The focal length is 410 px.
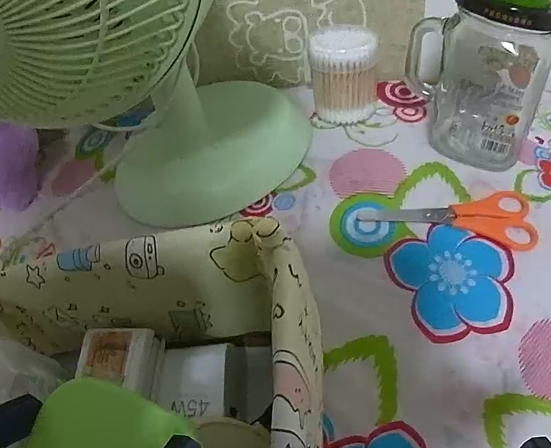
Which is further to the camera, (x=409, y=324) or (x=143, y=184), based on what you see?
(x=143, y=184)

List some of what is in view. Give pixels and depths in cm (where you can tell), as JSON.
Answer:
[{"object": "glass jar mug", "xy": [492, 96]}, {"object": "green desk fan", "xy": [47, 3]}, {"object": "flowered tablecloth", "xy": [496, 377], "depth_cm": 19.4}]

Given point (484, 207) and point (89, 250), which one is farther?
point (484, 207)

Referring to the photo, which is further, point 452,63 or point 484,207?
point 484,207

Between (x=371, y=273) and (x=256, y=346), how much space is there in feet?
0.28

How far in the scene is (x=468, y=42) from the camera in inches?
9.10

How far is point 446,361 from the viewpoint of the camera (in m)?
0.21

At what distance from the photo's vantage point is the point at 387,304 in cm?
23.7

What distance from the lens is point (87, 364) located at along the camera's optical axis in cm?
19.0

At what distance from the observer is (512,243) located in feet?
0.81

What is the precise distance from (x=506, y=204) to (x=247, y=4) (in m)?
0.29

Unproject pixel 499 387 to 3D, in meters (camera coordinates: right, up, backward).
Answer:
(0.123, -0.087, -0.190)

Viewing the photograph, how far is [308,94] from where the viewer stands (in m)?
0.39

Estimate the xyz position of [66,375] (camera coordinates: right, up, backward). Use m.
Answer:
(-0.121, -0.075, -0.199)

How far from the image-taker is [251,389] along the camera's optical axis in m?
0.21

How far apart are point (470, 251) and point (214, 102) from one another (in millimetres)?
251

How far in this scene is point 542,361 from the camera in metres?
0.19

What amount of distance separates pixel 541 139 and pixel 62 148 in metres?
0.49
